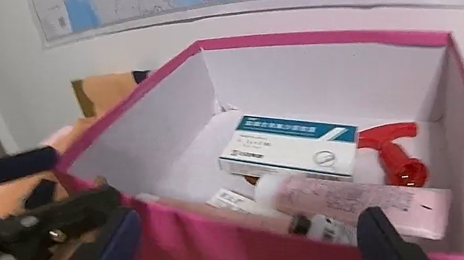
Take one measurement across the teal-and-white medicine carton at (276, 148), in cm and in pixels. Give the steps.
Actual size ~ 11.6 cm
Edges: (227, 144), (355, 156)
Size in pixels = sqrt((355 - 227)**2 + (156 - 144)**2) = 129 px
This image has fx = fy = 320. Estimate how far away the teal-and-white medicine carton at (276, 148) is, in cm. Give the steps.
Distance from the camera = focal length * actual size / size in pixels = 320 * 11.6 / 129 = 28.8 cm
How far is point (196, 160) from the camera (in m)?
0.36
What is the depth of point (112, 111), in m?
0.28
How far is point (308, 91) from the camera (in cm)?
36.3
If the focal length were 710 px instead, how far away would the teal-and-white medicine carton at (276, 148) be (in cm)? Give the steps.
Distance from the camera = focal length * actual size / size in pixels = 710 * 11.6 / 129 = 63.8 cm
